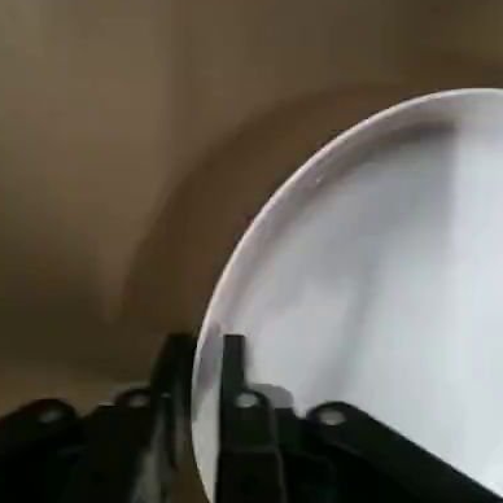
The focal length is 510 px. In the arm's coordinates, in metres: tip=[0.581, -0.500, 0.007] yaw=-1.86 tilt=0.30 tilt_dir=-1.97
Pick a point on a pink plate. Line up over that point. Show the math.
Pink plate: pixel (427, 296)
Going straight down, the gripper lands at: (204, 353)
Offset right in the image ≈ 0.084 m
Offset up in the image ≈ 0.009 m
Image right, in the arm's axes = (cos(yaw), sin(yaw)) = (cos(-1.86), sin(-1.86)) = (-0.285, -0.958)
Image up, in the arm's axes = (-sin(yaw), cos(yaw)) = (0.958, -0.285)
Move = offset right × image right + offset up × image up = 0.084 × (-0.285, -0.958) + 0.009 × (0.958, -0.285) = (-0.015, -0.083) m
Target = tip + move = (0.581, -0.500) + (-0.015, -0.083) = (0.566, -0.583) m
Distance to move = √((-0.015)² + (-0.083)²) = 0.084 m
Lined up already (within 0.02 m)? 0.084 ≥ 0.02, so no
